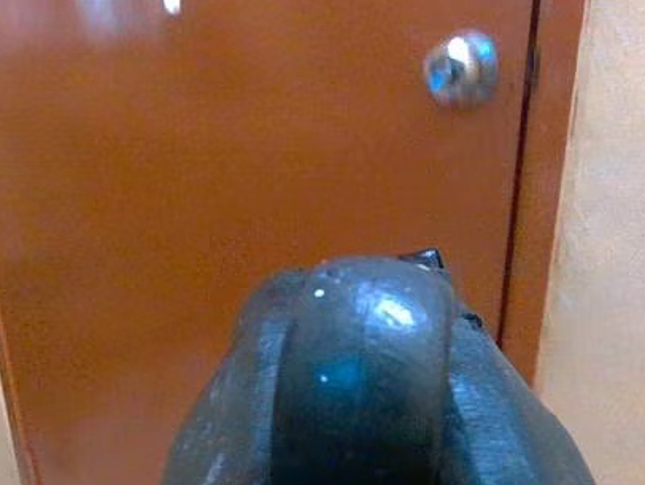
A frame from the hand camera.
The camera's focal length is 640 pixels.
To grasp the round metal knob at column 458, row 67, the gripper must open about 64 mm.
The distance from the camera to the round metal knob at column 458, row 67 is 562 mm.
